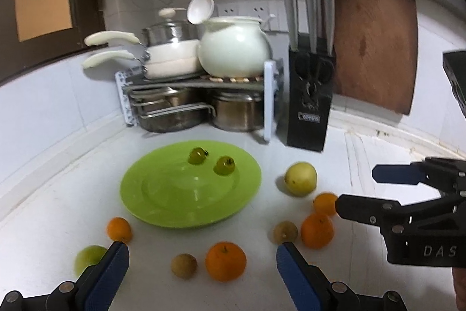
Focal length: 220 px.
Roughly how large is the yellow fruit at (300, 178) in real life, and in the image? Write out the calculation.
Real span ≈ 5.0 cm
Edges: (300, 161), (300, 197)
Apparent span = 197 − 161 = 36 px
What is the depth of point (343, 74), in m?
0.387
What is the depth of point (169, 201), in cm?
30.9
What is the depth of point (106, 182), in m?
0.375
